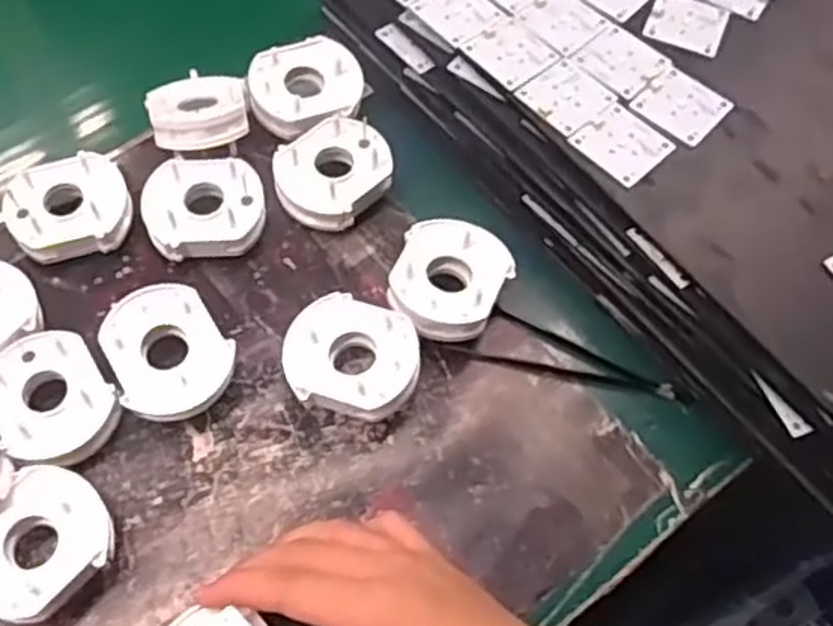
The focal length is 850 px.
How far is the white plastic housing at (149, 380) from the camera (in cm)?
46.1
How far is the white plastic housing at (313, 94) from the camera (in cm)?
53.5
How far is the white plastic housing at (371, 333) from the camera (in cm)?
46.0
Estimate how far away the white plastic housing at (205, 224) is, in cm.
50.7
